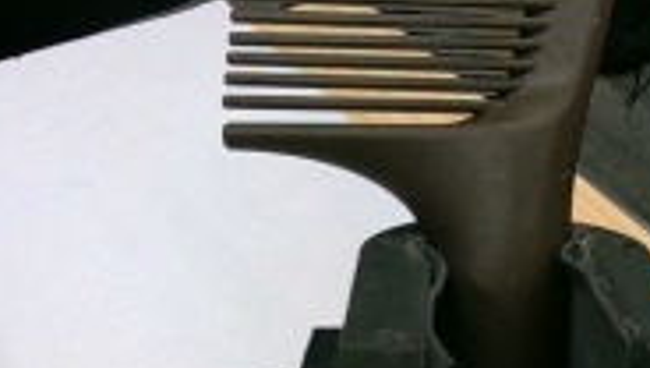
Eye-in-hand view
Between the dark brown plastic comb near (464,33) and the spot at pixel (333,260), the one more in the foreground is the dark brown plastic comb near (464,33).
